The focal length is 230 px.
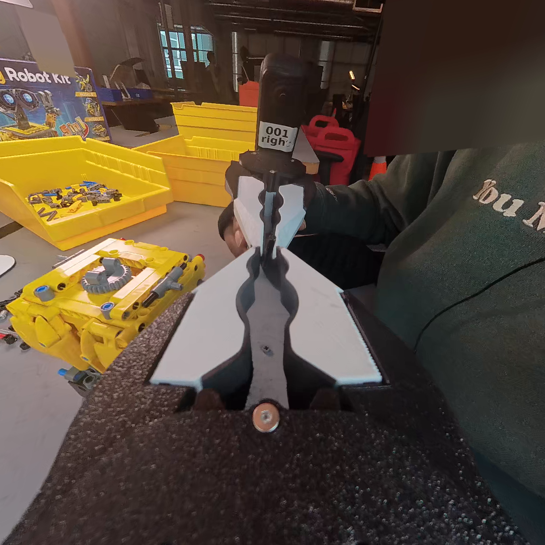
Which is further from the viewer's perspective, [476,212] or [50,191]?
[50,191]

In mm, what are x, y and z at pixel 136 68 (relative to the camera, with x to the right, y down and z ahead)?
(-2010, -3017, 3378)

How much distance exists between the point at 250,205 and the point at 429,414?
0.565 ft

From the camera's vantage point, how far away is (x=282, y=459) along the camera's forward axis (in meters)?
0.046

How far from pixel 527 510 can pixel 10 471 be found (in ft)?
1.036

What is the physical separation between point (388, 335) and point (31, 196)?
2.245ft

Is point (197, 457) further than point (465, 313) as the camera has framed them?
No

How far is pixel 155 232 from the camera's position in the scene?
40.7cm

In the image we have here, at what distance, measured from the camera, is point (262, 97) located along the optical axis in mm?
210

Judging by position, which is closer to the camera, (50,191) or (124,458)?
(124,458)

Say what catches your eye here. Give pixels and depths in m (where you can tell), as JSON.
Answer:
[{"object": "orange traffic cone", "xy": [377, 168]}, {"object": "dark beamed ceiling", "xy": [294, 17], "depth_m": 4.343}]

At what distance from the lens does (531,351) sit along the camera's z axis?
13.0 cm

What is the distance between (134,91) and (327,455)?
409.0cm

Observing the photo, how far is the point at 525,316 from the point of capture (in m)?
0.137

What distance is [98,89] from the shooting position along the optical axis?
2.508m

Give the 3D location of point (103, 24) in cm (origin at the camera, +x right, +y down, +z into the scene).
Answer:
(-234.1, -343.9, 317.1)

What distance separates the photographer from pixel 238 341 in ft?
0.244

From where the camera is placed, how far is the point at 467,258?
17.3cm
